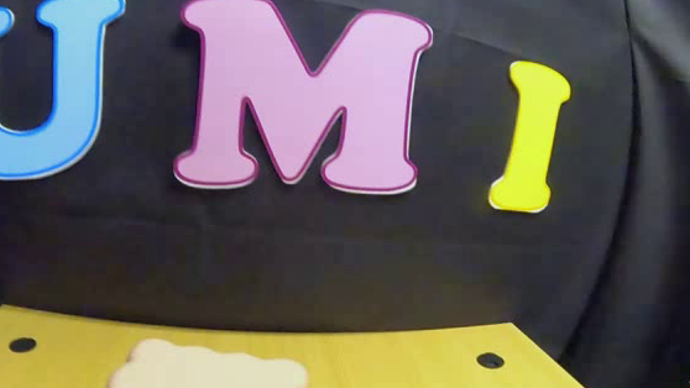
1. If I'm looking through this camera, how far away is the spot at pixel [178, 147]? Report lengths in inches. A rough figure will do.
21 in
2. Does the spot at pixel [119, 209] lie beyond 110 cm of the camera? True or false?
False
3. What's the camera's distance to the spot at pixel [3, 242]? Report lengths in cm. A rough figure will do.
49 cm
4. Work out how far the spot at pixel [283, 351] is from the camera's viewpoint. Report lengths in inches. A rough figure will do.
26 in
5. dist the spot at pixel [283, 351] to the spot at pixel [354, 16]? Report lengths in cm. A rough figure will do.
64 cm
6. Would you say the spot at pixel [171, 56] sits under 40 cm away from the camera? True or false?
False
